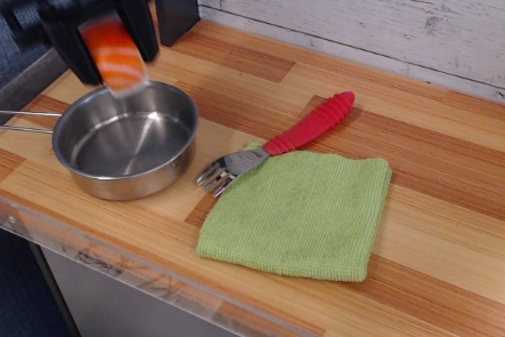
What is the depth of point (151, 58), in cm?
43.9
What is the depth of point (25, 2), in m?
0.40
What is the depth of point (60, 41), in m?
0.41
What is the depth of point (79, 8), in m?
0.41
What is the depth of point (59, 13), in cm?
41.7
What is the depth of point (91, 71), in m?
0.43
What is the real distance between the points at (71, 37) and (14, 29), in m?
0.03
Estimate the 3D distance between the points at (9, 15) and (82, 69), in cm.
5.0
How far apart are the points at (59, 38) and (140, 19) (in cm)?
4.9
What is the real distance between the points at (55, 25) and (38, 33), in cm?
1.5
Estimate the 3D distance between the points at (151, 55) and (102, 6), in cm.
4.2
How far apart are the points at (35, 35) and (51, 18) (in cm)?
1.6
